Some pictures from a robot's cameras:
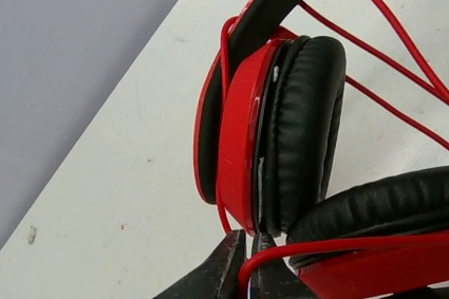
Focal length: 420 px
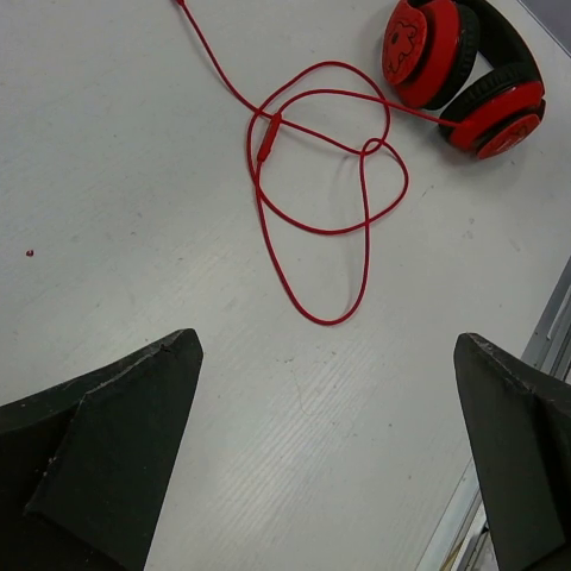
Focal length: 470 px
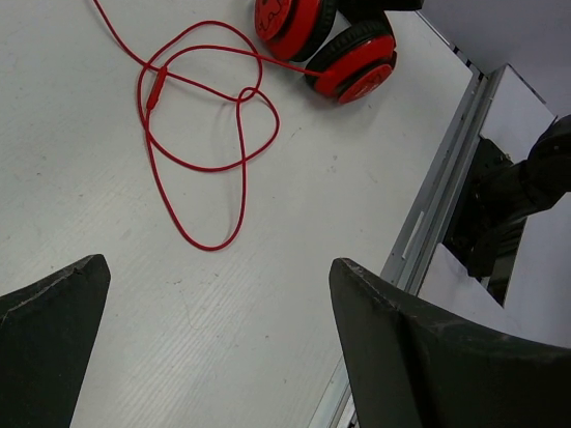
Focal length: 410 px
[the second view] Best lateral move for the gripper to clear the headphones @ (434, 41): left.
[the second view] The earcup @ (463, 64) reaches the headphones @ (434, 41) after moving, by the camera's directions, 2cm left, 2cm up and 0cm back.
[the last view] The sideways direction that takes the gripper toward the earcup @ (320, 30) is right.
